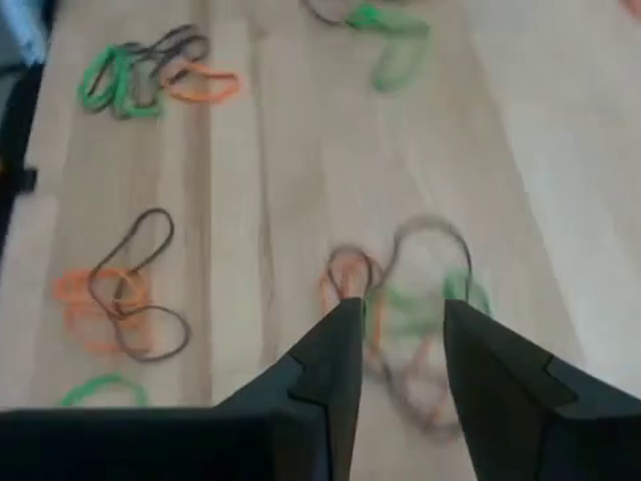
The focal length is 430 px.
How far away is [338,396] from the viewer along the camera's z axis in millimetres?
71

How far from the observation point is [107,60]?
0.46 m

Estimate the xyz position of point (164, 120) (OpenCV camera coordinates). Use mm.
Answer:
(-138, -107, 404)

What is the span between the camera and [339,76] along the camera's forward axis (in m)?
0.38

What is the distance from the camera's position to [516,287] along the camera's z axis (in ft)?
0.88

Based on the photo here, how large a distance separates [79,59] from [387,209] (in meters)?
0.37

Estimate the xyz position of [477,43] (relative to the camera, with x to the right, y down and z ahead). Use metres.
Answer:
(0.133, -0.167, 0.354)

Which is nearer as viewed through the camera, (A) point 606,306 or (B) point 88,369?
(A) point 606,306

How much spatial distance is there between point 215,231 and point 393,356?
6.50 inches

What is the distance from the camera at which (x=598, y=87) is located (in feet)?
1.02

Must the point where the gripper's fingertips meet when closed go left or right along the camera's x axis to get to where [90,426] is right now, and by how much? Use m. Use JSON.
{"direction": "left", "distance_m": 0.040}

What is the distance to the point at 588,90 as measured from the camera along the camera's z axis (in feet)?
1.02

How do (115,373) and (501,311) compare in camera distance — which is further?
(115,373)

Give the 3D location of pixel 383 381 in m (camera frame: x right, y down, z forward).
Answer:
(0.040, 0.087, 0.265)

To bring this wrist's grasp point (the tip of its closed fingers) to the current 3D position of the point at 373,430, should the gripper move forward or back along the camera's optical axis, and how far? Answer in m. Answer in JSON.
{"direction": "forward", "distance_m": 0.148}

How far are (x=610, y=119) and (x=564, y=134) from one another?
3.6 cm

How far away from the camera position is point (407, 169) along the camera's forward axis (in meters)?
0.32

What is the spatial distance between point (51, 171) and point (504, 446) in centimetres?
44.7

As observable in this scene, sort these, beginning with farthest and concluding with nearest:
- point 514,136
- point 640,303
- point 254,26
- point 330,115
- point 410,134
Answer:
1. point 254,26
2. point 330,115
3. point 410,134
4. point 514,136
5. point 640,303

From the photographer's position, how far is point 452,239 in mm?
291

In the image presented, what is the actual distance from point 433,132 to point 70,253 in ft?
1.00

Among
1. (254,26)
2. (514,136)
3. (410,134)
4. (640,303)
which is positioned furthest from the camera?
(254,26)

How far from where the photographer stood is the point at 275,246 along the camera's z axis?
32.3 centimetres

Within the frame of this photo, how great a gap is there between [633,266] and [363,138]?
0.21m

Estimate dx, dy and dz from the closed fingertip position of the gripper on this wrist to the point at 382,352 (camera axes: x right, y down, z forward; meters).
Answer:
(0.019, 0.052, 0.165)

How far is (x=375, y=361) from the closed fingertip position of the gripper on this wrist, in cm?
17.4

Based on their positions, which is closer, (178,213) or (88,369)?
(88,369)
